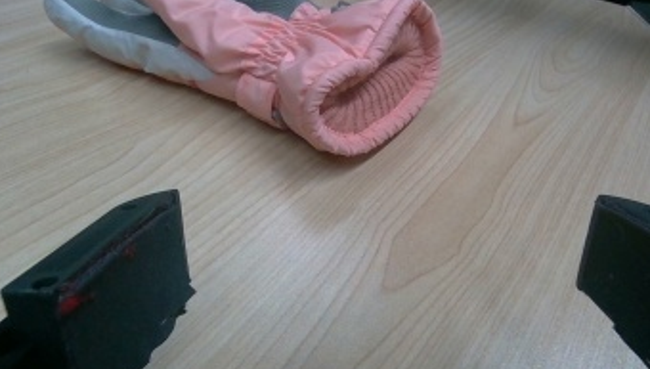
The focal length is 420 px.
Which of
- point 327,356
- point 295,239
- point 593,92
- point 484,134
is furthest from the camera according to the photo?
point 593,92

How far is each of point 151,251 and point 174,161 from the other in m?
0.114

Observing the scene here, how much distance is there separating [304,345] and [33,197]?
124mm

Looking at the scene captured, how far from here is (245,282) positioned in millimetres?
141

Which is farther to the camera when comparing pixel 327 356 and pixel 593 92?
pixel 593 92

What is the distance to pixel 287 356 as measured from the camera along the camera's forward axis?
122mm

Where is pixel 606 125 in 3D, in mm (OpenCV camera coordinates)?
(151, -32, 215)

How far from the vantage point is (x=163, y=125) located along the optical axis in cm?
20.4

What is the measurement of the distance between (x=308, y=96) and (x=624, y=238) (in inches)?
4.66

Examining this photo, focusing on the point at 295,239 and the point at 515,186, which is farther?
the point at 515,186

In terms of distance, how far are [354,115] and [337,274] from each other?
0.254ft

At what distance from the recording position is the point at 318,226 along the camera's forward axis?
0.159 metres

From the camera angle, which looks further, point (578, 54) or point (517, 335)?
point (578, 54)

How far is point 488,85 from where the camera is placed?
24.3cm

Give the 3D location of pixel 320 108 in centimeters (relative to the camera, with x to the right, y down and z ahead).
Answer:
(-0.2, -3.1, 17.1)

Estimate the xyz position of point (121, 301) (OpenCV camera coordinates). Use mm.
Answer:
(-34, 20, 70)

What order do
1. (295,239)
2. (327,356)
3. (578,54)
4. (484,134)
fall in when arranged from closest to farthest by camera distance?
(327,356)
(295,239)
(484,134)
(578,54)

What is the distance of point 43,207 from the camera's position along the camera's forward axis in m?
0.163

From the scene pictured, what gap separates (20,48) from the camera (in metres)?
0.256

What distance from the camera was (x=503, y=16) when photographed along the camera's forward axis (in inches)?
12.70

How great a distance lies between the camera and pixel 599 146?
0.663 feet

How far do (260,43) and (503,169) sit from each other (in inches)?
4.94

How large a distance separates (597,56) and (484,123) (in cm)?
13.3
